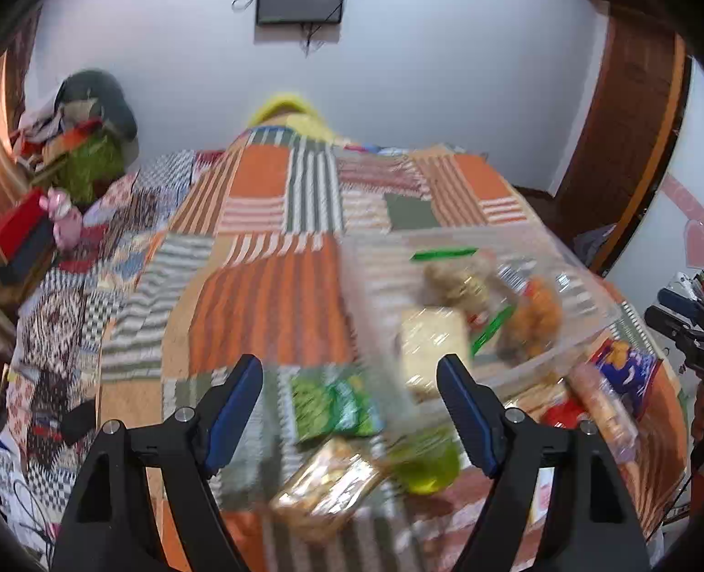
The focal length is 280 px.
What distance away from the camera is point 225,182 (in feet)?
1.67

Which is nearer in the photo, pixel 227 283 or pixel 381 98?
pixel 227 283

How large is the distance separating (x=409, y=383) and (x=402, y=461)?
55 millimetres

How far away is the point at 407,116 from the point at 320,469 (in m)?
1.64

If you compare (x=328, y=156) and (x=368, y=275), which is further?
(x=328, y=156)

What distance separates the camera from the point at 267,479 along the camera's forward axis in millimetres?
162

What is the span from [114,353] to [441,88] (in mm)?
1737

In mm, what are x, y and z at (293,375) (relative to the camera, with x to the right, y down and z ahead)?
(-49, 75, 224)

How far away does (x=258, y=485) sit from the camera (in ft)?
0.51

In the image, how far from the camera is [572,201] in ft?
5.39

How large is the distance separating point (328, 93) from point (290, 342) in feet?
4.60

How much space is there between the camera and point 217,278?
0.32 metres

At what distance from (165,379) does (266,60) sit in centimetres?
142.3

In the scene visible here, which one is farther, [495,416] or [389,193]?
[389,193]

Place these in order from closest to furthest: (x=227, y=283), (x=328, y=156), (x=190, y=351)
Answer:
(x=190, y=351)
(x=227, y=283)
(x=328, y=156)

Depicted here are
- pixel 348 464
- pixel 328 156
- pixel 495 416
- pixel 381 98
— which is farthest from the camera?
pixel 381 98

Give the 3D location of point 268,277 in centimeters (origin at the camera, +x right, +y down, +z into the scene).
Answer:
(-9.5, -1.0, 30.9)

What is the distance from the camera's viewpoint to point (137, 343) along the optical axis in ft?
0.80

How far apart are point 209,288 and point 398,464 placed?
27.1cm

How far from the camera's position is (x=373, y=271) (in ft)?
1.04

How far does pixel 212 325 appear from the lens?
0.842ft

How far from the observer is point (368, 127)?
1379 mm

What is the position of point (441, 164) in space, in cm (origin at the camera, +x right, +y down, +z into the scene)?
(22.7, -30.8, 64.3)
